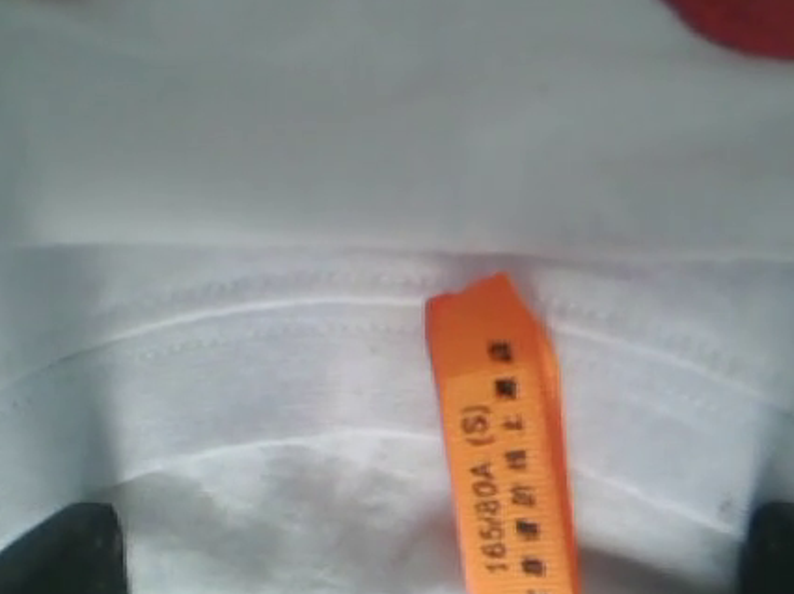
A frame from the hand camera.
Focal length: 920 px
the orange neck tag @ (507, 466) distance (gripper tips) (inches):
1
